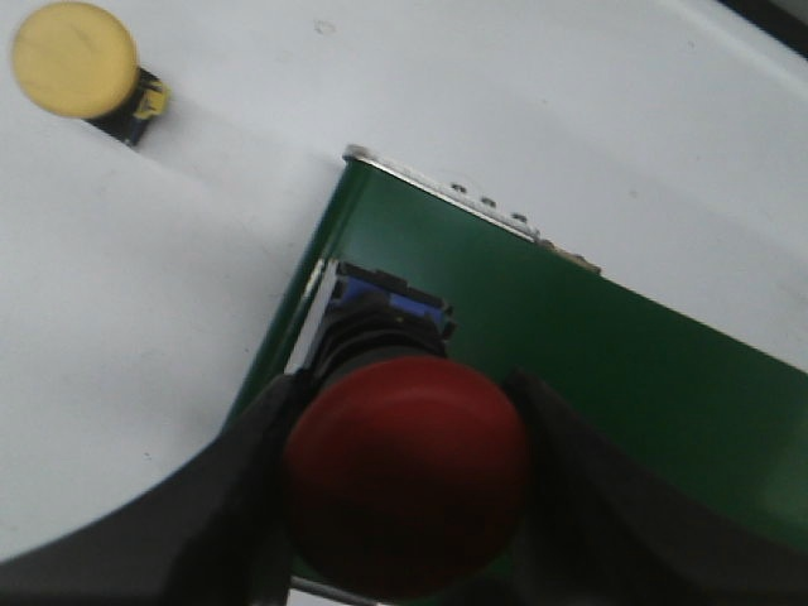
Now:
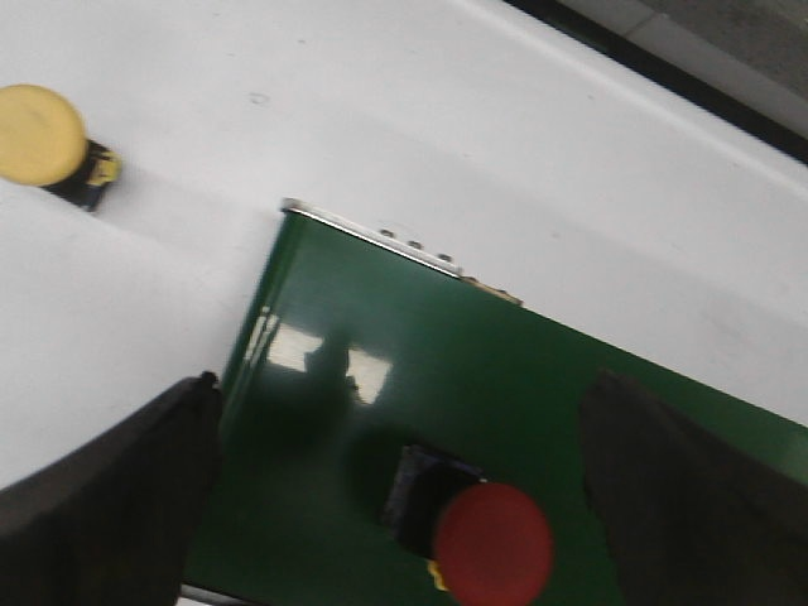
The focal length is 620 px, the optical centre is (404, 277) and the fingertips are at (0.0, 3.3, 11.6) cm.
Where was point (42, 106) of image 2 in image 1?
[92, 29]
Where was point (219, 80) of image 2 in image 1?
[281, 4]
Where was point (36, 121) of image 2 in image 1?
[84, 46]
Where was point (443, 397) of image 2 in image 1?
[509, 367]
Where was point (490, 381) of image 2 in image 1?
[560, 354]
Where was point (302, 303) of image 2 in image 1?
[360, 257]
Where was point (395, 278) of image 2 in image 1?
[465, 238]
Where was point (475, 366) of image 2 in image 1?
[545, 337]
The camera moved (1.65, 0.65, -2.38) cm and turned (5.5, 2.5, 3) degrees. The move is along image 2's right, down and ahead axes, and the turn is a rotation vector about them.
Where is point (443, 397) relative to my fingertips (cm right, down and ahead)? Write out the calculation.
In image 1: (509, 367)
Lens distortion: small
Corrected for the turn = (509, 367) rotated by (-5.5, -2.5, -3) degrees = (489, 423)
Disparity in x = 489 - 443 = 46 px
Pixels from centre = 489 - 404 = 85 px
Depth = (focal length * move right - pixels from centre * move ahead) / disparity = (620 * 1.65 - 85 * (-2.38)) / 46 = (1023 - (-202.3)) / 46 = 1225.3 / 46 = 26.6 cm
Right of the camera = (x - centre x) * depth / focal length = (443 - 404) * 26.6 / 620 = 1.7 cm
Down from the camera = (y - centre y) * depth / focal length = (397 - 277) * 26.6 / 620 = 5.1 cm
From the fingertips = (right, down, depth) - fingertips = (1.7, 5.1, 26.6) - (0.0, 3.3, 11.6) = (1.7, 1.8, 15.0) cm
Between the fingers? no
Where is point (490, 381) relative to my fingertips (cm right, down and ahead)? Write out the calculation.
In image 1: (560, 354)
Lens distortion: small
Corrected for the turn = (560, 354) rotated by (-5.5, -2.5, -3) degrees = (539, 407)
Disparity in x = 539 - 490 = 49 px
Pixels from centre = 539 - 404 = 135 px
Depth = (focal length * move right - pixels from centre * move ahead) / disparity = (620 * 1.65 - 135 * (-2.38)) / 49 = (1023 - (-321.3)) / 49 = 1344.3 / 49 = 27.4 cm
Right of the camera = (x - centre x) * depth / focal length = (490 - 404) * 27.4 / 620 = 3.8 cm
Down from the camera = (y - centre y) * depth / focal length = (381 - 277) * 27.4 / 620 = 4.6 cm
From the fingertips = (right, down, depth) - fingertips = (3.8, 4.6, 27.4) - (0.0, 3.3, 11.6) = (3.8, 1.3, 15.8) cm
Between the fingers? no
